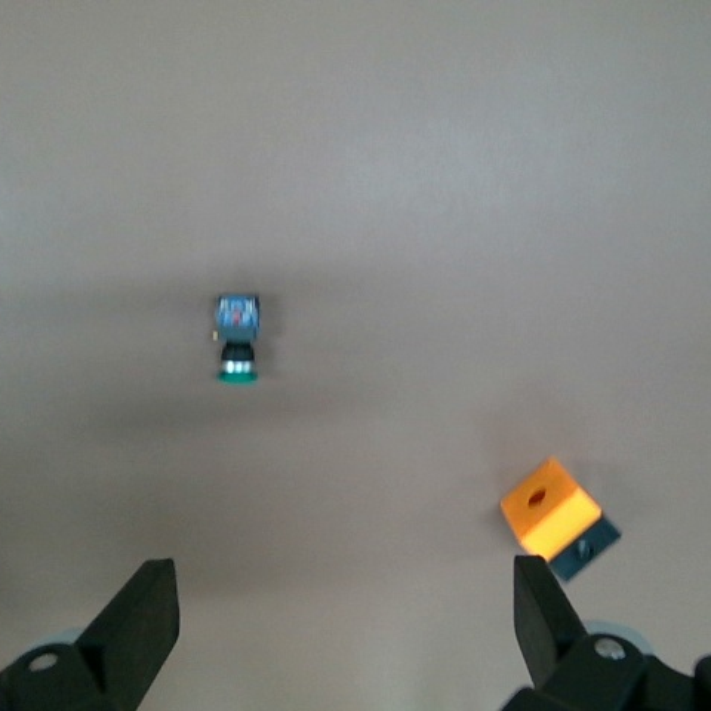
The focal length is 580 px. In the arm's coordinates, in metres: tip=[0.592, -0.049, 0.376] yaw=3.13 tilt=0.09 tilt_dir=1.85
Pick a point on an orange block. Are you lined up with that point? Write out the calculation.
Orange block: at (547, 510)
Going straight down, the gripper lands at: (357, 338)
Offset right in the image ≈ 0.169 m
Offset up in the image ≈ -0.151 m
Image right, in the arm's axes = (cos(yaw), sin(yaw)) = (cos(3.13), sin(3.13)) = (-1.000, 0.012)
Image up, in the arm's axes = (-sin(yaw), cos(yaw)) = (-0.012, -1.000)
Move = offset right × image right + offset up × image up = 0.169 × (-1.000, 0.012) + (-0.151) × (-0.012, -1.000) = (-0.167, 0.153) m
New position = tip + move = (0.592, -0.049) + (-0.167, 0.153) = (0.425, 0.104) m
Distance to move = √((-0.167)² + 0.153²) = 0.226 m
Lined up (within 0.02 m)? 0.226 ≥ 0.02, so no
